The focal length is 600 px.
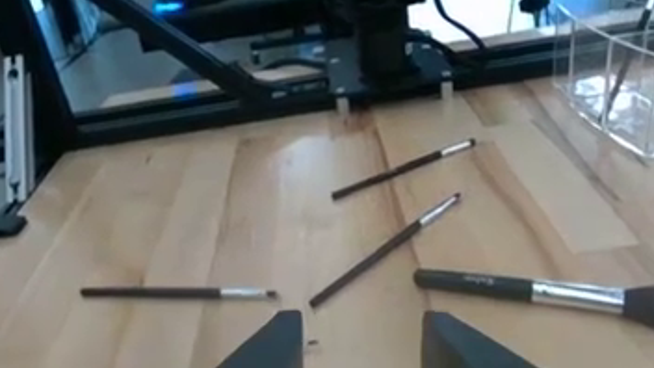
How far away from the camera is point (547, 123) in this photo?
1.792 ft

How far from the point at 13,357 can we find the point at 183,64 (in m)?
0.394

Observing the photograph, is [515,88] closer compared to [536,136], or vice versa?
[536,136]

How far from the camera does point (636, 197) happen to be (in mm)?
420

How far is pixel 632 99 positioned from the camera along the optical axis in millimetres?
492

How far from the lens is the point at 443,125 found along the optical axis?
574 mm

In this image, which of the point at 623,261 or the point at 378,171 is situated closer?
the point at 623,261

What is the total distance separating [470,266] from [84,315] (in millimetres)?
251

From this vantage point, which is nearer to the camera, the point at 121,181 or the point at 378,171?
the point at 378,171

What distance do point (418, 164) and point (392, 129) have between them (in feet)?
0.279

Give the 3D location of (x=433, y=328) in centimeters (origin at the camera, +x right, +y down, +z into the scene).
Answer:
(1.8, 2.4, 9.9)

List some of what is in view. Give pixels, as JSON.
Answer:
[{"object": "clear container", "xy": [645, 77]}]

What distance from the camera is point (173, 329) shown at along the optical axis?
360 millimetres

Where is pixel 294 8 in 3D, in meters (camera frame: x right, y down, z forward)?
(-0.050, -0.266, 0.947)

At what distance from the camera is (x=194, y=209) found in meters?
0.496

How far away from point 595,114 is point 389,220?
0.227 metres

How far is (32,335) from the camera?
37.4cm

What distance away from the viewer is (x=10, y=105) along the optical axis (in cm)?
59.4
